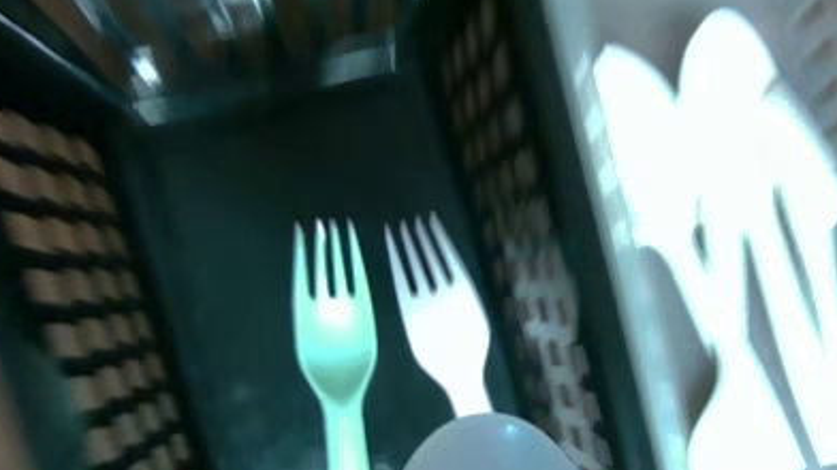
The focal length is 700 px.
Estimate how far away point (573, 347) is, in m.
0.177
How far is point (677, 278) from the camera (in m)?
0.242
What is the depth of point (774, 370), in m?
0.255
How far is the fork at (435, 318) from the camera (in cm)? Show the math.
True size: about 2.5 cm
Opposite edges: (406, 326), (481, 307)
Apparent size = sqrt((481 - 406)^2 + (326 - 307)^2) = 77 px
Distance = focal length * true size / apparent size = 700 * 2.5 / 77 = 22.7 cm
